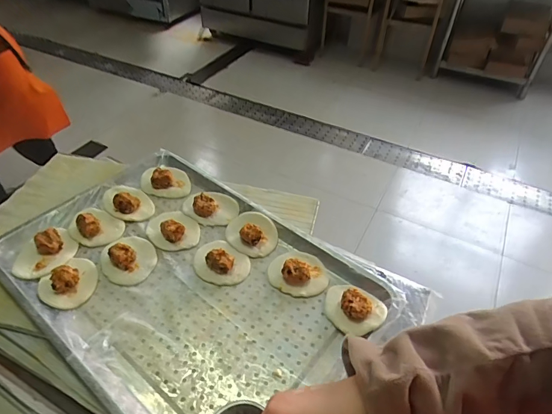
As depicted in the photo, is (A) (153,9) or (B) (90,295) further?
(A) (153,9)

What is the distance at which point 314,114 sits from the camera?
2641 mm

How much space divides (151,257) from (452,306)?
4.501ft

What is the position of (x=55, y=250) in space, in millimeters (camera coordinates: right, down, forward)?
(-359, 70, 633)

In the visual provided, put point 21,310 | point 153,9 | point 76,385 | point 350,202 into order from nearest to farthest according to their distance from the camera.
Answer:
1. point 76,385
2. point 21,310
3. point 350,202
4. point 153,9

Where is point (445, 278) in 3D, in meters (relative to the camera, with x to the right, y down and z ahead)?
(0.725, 0.307, 1.659)

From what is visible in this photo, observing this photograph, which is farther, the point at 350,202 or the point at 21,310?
the point at 350,202

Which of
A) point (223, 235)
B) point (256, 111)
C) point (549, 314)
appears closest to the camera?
point (549, 314)

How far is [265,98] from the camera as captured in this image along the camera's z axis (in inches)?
105.37

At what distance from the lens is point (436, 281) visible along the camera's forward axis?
1649mm

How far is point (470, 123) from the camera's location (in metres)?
2.293

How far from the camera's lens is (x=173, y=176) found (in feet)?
2.577

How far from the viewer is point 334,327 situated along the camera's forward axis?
1.886 feet

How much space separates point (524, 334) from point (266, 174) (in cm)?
179.7

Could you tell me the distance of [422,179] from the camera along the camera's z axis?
2.093m

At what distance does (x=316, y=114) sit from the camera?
2652 millimetres

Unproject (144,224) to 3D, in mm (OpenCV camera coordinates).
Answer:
(-236, 31, 698)

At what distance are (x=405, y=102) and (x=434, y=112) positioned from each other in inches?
8.41

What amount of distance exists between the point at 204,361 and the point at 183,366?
30 mm

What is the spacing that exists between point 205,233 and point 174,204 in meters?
0.093

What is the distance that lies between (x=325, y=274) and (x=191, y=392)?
26.6 centimetres

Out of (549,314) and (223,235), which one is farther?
(223,235)

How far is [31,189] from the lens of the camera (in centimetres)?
74.8
